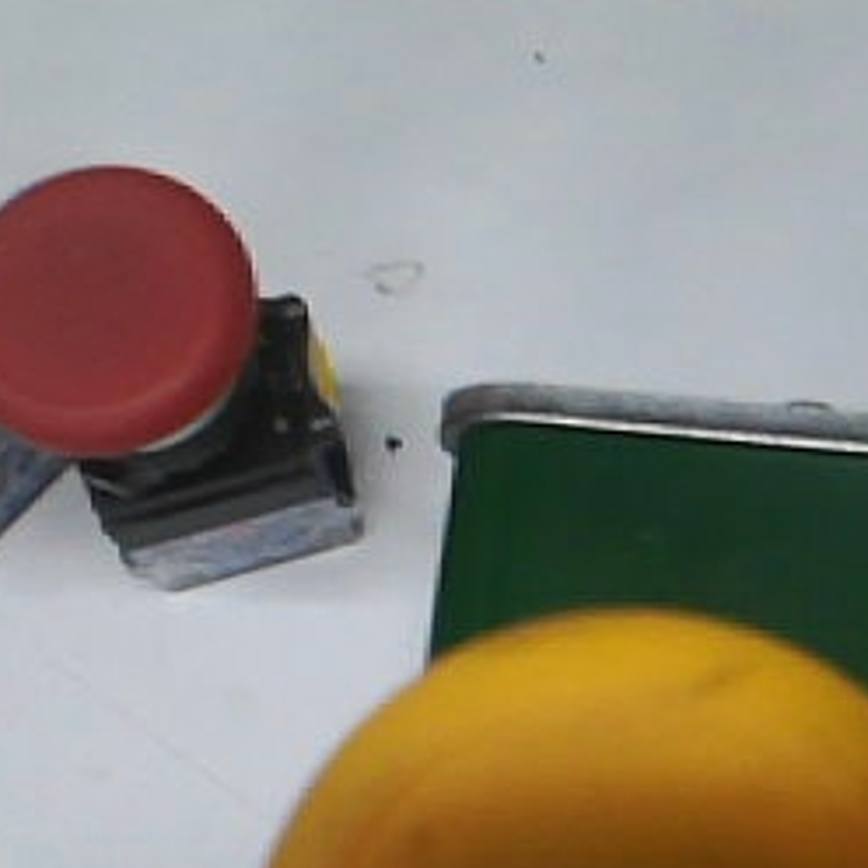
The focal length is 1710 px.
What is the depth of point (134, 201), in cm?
21.5
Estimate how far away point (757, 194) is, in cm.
29.4
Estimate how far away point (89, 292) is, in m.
0.21
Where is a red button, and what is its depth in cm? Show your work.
Location: (106, 292)
Endpoints: (103, 169), (103, 456)
Apparent span = 456 − 169 = 287 px
Real span ≈ 3.7 cm
Distance from the camera = focal length × real span ÷ apparent span = 1710 × 3.7 ÷ 287 = 22.0 cm
